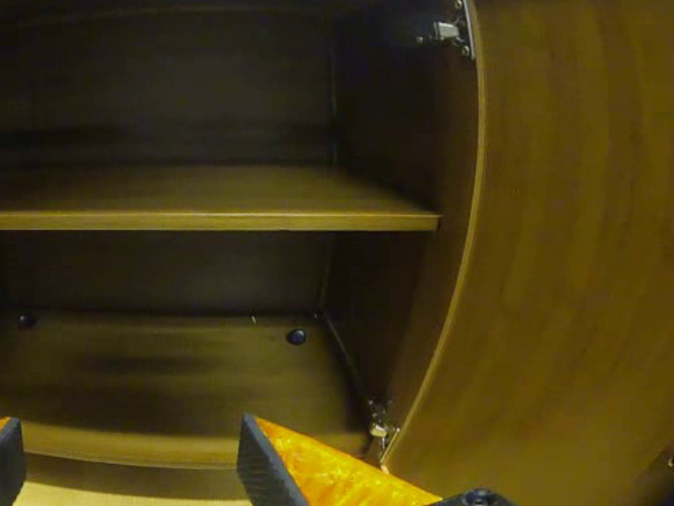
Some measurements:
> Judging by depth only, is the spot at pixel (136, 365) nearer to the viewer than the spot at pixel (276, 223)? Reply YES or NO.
NO.
